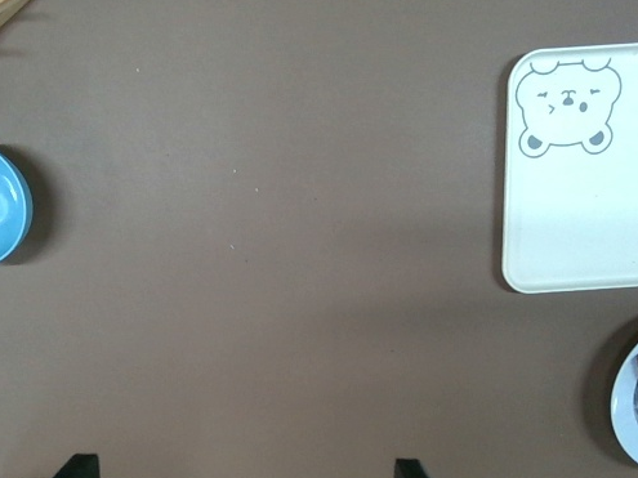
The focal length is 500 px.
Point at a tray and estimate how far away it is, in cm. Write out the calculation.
Pixel: (594, 219)
Edges: (595, 47), (595, 287)
Span in the image = 287 − 47 = 240 px
Actual span ≈ 26.9 cm
Depth = focal length × actual span ÷ span in the image = 500 × 26.9 ÷ 240 = 56.0 cm
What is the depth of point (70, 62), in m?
0.543
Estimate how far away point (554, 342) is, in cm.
61.1
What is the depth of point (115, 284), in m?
0.593
